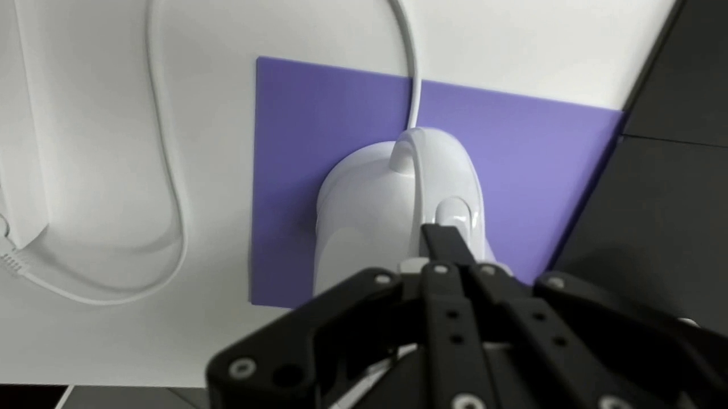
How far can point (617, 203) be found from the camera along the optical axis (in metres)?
0.378

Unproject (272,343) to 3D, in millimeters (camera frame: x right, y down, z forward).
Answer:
(-21, 31, 93)

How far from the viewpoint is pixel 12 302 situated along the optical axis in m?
0.424

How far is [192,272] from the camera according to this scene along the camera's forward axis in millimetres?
413

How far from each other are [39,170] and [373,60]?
0.949 feet

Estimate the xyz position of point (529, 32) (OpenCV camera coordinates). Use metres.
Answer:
(0.118, -0.126, 0.301)

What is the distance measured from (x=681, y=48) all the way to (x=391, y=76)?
0.214 m

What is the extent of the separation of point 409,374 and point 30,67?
0.361 metres

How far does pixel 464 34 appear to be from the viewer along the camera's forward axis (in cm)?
30.0

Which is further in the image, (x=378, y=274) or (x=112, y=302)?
(x=112, y=302)

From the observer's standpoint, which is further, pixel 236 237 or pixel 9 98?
pixel 236 237

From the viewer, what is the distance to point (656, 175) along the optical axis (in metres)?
0.363

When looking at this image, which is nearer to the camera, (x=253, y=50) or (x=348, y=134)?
(x=253, y=50)

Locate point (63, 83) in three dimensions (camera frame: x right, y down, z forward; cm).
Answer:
(-22.6, -9.2, 31.1)

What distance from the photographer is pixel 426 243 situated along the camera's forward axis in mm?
153

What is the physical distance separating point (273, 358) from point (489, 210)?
0.324 meters

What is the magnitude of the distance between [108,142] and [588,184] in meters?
0.409

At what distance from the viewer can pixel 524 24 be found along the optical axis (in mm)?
298

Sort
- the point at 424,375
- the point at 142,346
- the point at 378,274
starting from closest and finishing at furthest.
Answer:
1. the point at 424,375
2. the point at 378,274
3. the point at 142,346

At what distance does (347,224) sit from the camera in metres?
0.279

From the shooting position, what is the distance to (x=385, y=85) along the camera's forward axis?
0.318m

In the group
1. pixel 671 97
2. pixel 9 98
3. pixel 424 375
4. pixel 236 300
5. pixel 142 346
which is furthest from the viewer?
pixel 142 346

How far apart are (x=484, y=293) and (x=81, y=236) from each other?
40.0 cm
